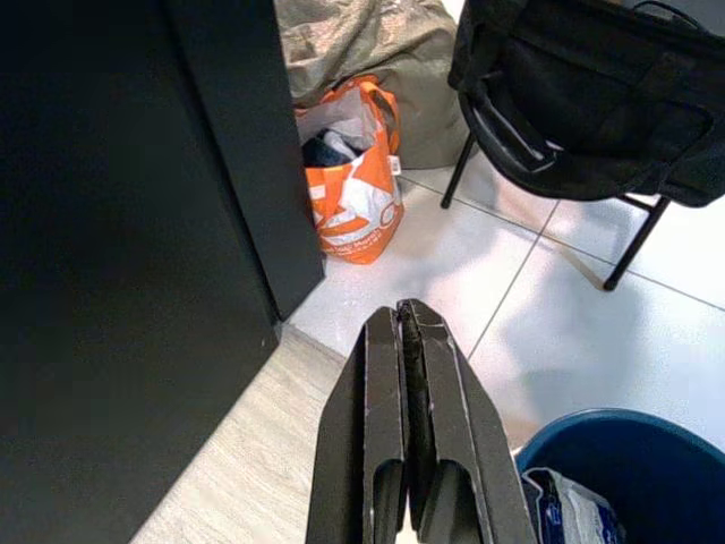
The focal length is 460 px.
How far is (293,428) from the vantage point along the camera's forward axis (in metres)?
0.832

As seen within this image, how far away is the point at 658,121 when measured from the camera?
57.7 cm

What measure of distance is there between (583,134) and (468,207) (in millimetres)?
472

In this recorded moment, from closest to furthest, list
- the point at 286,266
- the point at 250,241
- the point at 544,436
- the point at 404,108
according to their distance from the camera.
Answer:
1. the point at 544,436
2. the point at 250,241
3. the point at 286,266
4. the point at 404,108

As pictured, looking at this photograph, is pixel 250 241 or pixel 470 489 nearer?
pixel 470 489

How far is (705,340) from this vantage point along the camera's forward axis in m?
0.901

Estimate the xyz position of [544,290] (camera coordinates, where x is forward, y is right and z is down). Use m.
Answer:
(0.982, 0.372, 0.039)

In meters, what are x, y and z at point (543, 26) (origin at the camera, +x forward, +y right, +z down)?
(0.600, 0.226, -0.319)

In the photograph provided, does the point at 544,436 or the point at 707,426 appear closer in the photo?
the point at 544,436

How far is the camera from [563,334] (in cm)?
92.2

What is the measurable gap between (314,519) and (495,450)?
0.028 metres

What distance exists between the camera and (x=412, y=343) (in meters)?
0.086

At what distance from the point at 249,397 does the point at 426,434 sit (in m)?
0.860

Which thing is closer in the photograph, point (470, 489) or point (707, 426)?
point (470, 489)

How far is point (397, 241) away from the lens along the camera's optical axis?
3.524ft

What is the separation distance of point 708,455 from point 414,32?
0.847 m

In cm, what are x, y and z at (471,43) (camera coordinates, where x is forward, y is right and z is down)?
(68.7, 15.3, -33.9)

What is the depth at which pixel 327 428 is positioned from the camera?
0.240 feet

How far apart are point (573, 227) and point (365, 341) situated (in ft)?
3.649

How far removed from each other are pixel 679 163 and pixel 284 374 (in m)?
0.721

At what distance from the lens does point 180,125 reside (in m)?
0.527

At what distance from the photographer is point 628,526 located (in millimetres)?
676

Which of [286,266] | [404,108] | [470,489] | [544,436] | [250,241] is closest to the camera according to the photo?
[470,489]
